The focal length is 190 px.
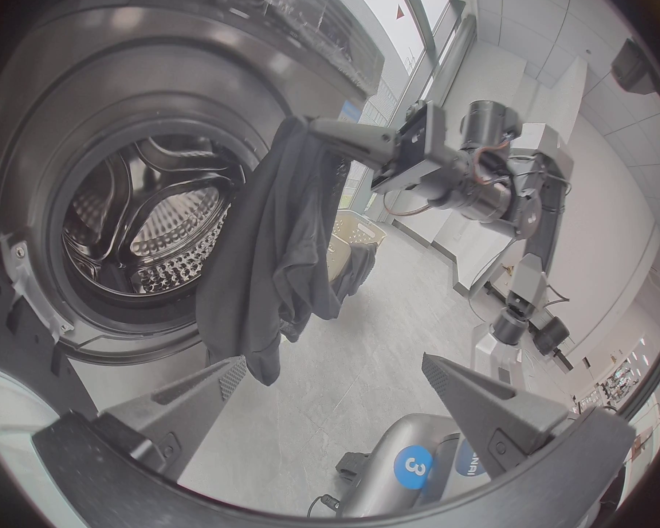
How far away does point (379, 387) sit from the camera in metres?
0.64

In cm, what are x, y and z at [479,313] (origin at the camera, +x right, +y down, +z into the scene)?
(141.5, 47.1, 146.9)

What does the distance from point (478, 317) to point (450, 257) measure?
1122mm

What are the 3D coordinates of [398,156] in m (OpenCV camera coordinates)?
(0.059, -0.092, 0.143)

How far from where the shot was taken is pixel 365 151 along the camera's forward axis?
5.49 inches

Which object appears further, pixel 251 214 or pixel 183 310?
pixel 183 310

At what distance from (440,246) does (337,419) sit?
246.6cm

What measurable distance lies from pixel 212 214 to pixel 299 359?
1.846ft

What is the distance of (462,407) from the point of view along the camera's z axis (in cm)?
5.7

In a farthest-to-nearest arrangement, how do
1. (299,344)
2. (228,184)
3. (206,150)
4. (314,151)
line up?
(299,344) → (228,184) → (206,150) → (314,151)

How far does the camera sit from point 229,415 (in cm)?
39.3

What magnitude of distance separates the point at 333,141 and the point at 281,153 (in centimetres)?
4.3

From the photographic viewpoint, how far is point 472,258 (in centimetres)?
165.1

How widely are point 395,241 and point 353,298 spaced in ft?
3.93

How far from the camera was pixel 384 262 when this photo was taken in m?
1.48

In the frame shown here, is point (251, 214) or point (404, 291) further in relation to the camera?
point (404, 291)

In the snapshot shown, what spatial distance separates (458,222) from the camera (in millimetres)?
2095

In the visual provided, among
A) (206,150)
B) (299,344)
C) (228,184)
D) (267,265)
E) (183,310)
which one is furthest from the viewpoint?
(299,344)

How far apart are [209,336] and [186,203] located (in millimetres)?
416

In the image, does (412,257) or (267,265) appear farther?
(412,257)

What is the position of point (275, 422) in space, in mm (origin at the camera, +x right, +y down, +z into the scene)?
(-156, 451, 430)

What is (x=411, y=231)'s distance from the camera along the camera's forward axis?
226.5cm

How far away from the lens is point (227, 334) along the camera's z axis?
203mm
